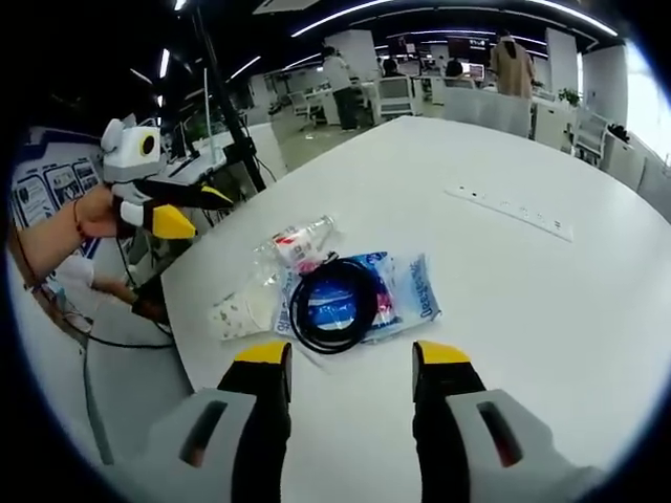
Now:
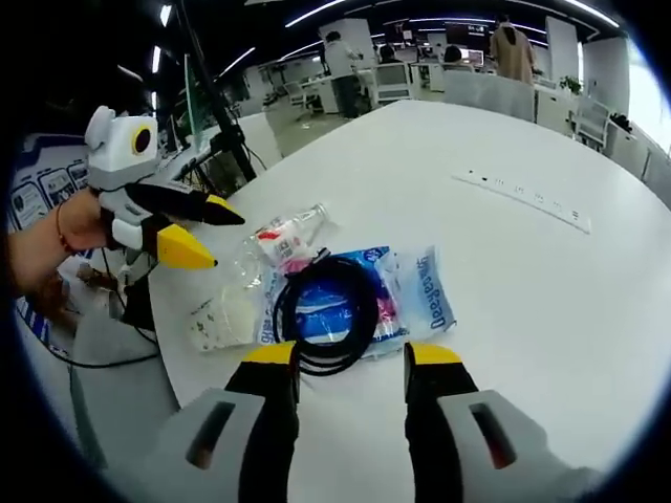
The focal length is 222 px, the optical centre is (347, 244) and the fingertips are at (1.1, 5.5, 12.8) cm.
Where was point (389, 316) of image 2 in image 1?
[386, 308]
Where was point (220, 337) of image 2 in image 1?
[243, 325]
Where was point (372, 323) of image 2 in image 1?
[372, 313]
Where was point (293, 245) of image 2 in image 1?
[305, 249]
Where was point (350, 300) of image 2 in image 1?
[354, 294]
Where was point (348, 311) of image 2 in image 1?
[353, 304]
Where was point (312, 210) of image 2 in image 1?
[321, 220]
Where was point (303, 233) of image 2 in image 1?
[314, 239]
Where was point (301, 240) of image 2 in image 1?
[312, 245]
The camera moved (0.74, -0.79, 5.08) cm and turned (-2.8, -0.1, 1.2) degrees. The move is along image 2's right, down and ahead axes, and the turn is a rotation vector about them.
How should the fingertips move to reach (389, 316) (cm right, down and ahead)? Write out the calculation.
In image 1: (386, 308)
Lens distortion: too large to triangulate
Depth ~ 20.2 cm
Right of the camera ~ 4.0 cm
Down from the camera ~ 7.0 cm
Offset = (right, down, depth) - fingertips = (4.0, 7.0, 20.2) - (1.1, 5.5, 12.8) = (2.9, 1.5, 7.4) cm
Between the fingers? no
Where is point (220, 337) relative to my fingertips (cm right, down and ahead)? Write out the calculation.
In image 1: (243, 325)
Lens distortion: too large to triangulate
Depth ~ 19.0 cm
Right of the camera ~ -13.4 cm
Down from the camera ~ 9.9 cm
Offset = (right, down, depth) - fingertips = (-13.4, 9.9, 19.0) - (1.1, 5.5, 12.8) = (-14.5, 4.4, 6.2) cm
Between the fingers? no
